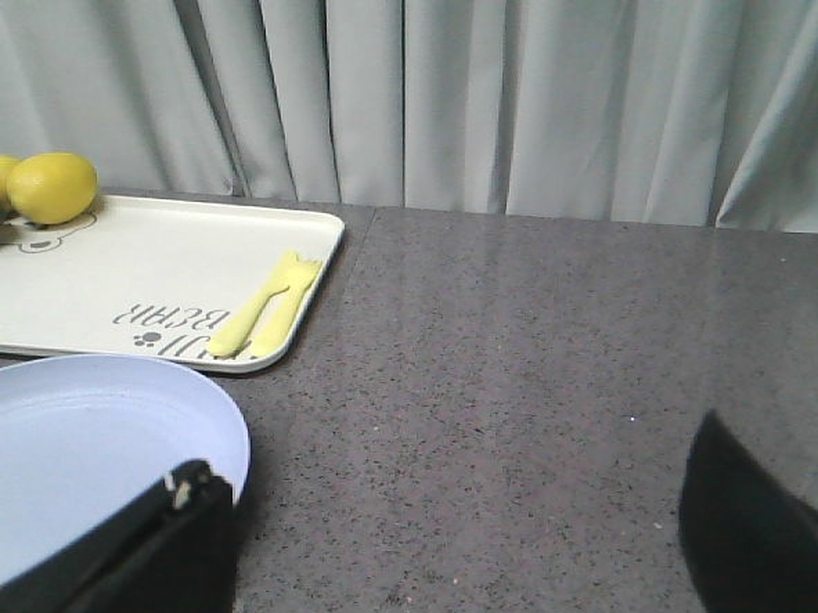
[request] Check: the plate seen at x=93, y=425 lies to the left of the end effector? Write 1 for yes and 0 for no.
[reply] 1
[request] gripper pushed 10 centimeters where it points... still short of the plate seen at x=93, y=425? Write 1 for yes and 0 for no.
[reply] 1
